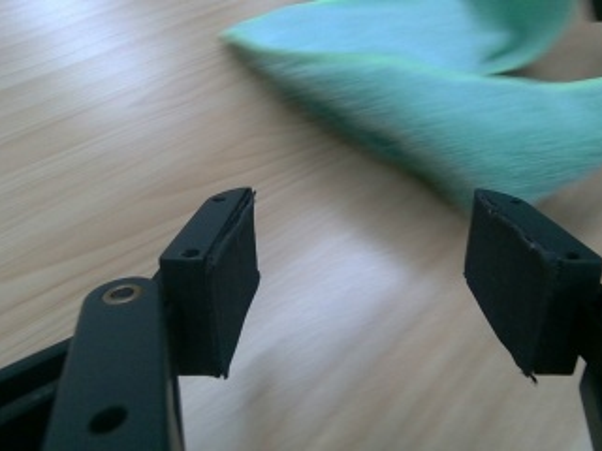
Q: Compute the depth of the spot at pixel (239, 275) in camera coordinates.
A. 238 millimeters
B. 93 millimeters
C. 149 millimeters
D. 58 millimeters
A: B.
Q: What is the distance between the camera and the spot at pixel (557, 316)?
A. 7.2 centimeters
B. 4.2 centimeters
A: A.
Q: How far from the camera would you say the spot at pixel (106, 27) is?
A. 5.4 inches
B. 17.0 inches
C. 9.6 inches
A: C.
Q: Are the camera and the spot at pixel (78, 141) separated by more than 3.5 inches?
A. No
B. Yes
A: B.
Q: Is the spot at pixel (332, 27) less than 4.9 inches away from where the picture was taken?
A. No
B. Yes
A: A.
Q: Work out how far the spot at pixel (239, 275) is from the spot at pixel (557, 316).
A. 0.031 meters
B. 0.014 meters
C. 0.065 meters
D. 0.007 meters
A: C.
